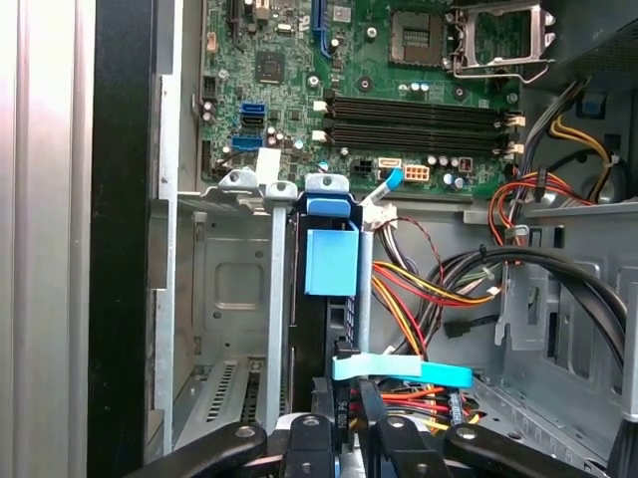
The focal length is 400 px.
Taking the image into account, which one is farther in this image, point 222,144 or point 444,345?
point 444,345

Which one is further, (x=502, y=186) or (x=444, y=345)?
(x=444, y=345)

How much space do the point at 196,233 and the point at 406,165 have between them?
6.58 inches

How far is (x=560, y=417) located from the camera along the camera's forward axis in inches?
10.06

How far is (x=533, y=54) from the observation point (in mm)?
285

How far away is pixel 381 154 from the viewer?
298 mm

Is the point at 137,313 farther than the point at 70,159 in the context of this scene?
No

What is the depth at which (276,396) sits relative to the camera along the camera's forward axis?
16.0 centimetres

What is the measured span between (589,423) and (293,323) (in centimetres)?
19.9

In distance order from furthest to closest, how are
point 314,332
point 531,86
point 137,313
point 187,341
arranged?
point 531,86
point 187,341
point 314,332
point 137,313

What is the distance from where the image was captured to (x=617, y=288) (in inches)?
8.39

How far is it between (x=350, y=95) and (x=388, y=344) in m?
0.198

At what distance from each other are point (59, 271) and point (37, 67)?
0.153 metres

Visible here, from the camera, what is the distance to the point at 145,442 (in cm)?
13.7

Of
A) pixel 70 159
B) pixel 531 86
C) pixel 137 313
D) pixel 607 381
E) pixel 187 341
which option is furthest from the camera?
pixel 531 86

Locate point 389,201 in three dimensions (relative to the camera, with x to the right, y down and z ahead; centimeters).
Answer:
(5.6, -3.4, 31.2)

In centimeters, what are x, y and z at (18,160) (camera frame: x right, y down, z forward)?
(-22.4, -6.2, 29.1)

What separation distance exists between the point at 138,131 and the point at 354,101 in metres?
0.193

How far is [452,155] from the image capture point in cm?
30.3

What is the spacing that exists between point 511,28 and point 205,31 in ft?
0.766

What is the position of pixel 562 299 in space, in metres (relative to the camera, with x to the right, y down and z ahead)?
(0.195, 0.044, 0.313)

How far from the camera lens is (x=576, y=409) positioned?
242mm

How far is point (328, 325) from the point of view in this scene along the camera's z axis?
16.2 cm
